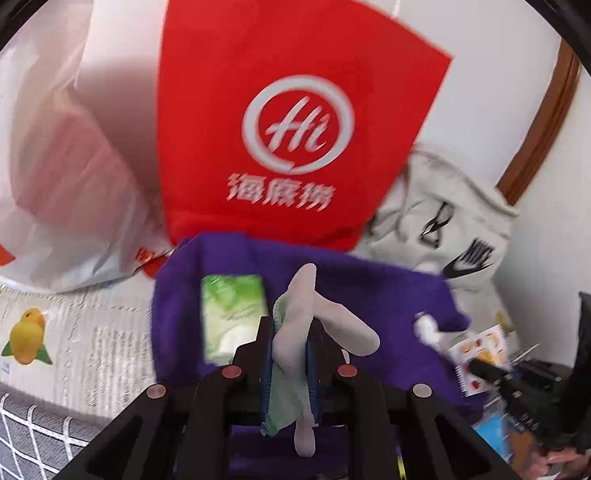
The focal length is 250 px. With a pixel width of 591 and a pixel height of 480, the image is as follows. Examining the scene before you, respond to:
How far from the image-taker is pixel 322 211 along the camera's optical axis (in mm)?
247

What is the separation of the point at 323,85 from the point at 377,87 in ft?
0.14

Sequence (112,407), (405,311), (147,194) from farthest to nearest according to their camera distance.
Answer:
(405,311) > (147,194) > (112,407)

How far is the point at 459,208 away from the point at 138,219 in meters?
0.38

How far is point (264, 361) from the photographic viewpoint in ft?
0.26

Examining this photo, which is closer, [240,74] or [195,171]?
[240,74]

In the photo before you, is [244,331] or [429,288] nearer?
[244,331]

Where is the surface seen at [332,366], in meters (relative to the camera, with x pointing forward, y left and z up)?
(0.076, -0.013, -0.043)

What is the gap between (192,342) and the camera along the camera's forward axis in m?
0.17

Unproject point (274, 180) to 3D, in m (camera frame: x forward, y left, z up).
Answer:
(0.212, 0.018, 0.053)

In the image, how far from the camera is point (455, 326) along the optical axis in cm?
25.6

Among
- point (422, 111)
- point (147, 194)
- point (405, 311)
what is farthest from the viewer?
point (405, 311)

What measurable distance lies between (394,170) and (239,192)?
5.90 inches

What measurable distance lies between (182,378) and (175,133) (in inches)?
7.32

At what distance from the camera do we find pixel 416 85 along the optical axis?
0.517 feet

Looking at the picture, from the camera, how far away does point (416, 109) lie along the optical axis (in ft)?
0.57

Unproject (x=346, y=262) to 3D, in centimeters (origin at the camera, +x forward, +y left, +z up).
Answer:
(27.1, -5.8, -2.5)

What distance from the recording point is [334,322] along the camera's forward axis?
0.414ft

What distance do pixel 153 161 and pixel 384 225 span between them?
11.59 inches

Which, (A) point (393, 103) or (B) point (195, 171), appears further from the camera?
(B) point (195, 171)

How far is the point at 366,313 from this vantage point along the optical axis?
10.37 inches

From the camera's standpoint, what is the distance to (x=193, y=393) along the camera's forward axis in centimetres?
6.4

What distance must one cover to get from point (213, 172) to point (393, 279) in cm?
23.9
